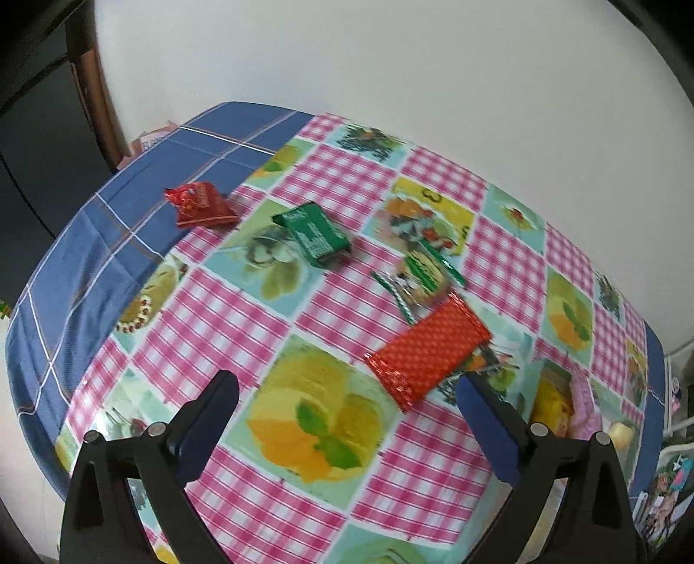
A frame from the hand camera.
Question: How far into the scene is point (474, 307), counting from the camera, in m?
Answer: 0.266 m

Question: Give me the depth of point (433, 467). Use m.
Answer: 0.190 m

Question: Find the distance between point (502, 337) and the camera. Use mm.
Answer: 254 mm

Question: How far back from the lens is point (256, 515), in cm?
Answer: 15.3 cm

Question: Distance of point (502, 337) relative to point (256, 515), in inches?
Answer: 11.6 in

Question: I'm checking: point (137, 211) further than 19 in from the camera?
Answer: Nope

